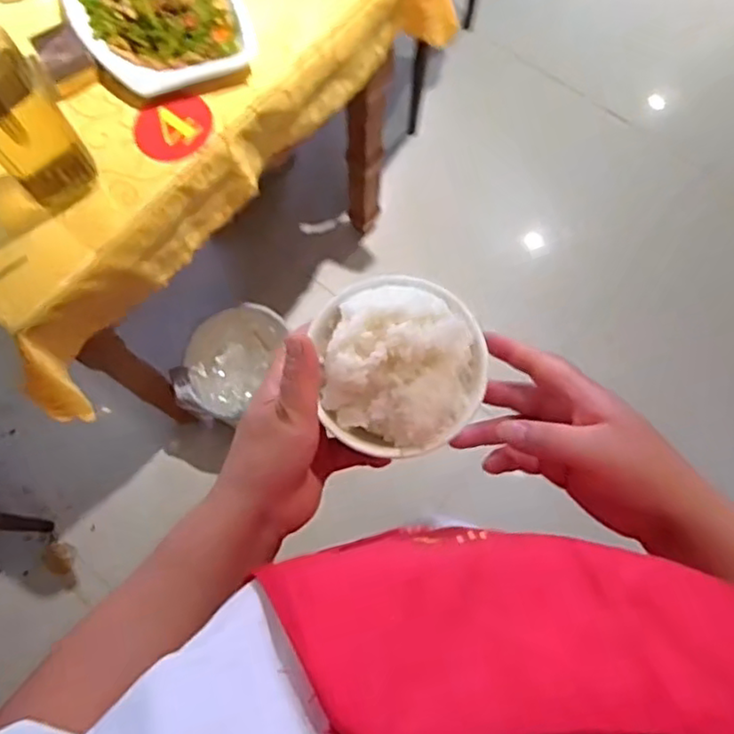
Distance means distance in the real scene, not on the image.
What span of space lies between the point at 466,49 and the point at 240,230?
0.724 meters

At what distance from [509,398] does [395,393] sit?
0.326 feet

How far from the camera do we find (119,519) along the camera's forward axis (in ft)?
4.345

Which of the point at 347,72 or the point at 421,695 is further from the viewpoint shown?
the point at 347,72

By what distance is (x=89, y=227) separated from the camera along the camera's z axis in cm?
74.0

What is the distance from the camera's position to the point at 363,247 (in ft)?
4.909

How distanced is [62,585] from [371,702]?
1.266 metres

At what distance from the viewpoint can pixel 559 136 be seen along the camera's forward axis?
5.307 feet

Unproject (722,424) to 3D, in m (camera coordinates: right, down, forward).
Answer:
(0.854, 0.137, 1.669)

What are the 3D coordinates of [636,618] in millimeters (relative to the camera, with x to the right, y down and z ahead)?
(100, 94, 258)

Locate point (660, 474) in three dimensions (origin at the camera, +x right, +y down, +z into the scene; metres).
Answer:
(0.162, 0.060, 0.383)

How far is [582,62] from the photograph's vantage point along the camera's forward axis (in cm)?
172.5

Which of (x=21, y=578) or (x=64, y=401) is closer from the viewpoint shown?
(x=64, y=401)

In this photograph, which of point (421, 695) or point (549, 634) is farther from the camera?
point (549, 634)

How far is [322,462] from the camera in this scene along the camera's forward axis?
42.8 cm

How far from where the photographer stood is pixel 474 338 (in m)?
0.400

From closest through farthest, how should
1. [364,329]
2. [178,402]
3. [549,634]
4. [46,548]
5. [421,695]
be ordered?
[421,695], [549,634], [364,329], [178,402], [46,548]

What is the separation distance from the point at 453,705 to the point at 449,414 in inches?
7.71

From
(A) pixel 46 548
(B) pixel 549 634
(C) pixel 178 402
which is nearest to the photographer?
(B) pixel 549 634

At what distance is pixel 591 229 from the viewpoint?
1699 mm

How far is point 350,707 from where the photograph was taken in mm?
209

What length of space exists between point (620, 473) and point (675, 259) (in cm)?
139.9

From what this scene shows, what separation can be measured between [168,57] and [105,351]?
411 mm
